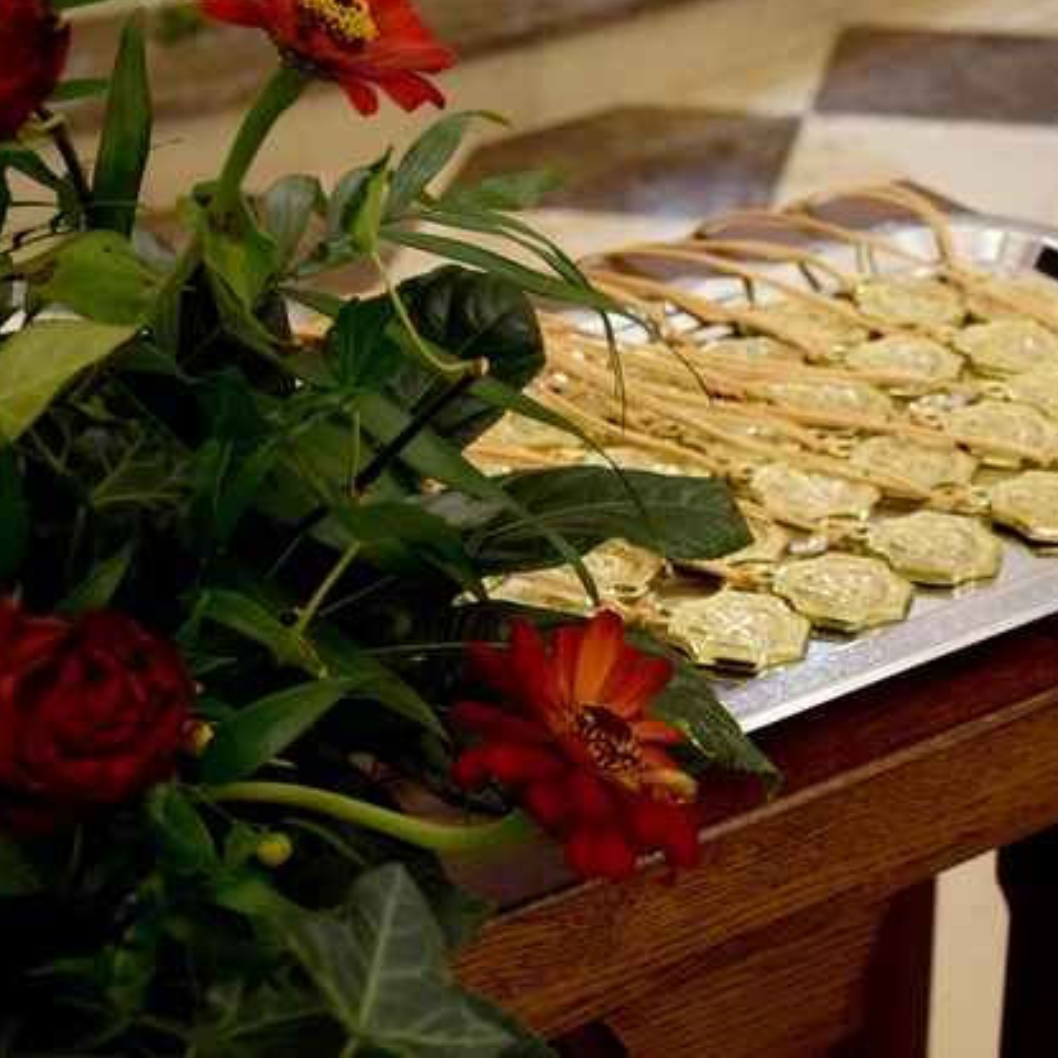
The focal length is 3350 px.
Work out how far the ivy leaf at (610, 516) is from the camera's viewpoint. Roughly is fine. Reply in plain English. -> It's 100cm away.
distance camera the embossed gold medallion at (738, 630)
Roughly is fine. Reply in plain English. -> I'd estimate 119cm.
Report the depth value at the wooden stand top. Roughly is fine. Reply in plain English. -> Depth: 122cm.
